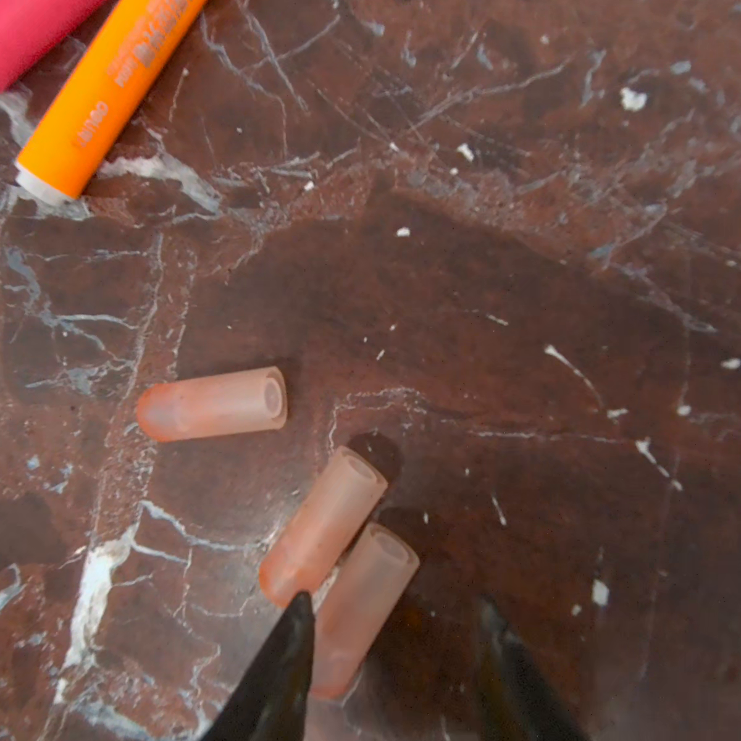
The side of the image the translucent pinkish pen cap near (364, 616) must move toward to reach the loose orange pen near (110, 96) is the left.
Considering only the image's vertical axis, the way the loose orange pen near (110, 96) lies from the translucent pinkish pen cap near (364, 616) is up.
Looking at the pink pen near (15, 31), you'd find the gripper off to the right in this shot.
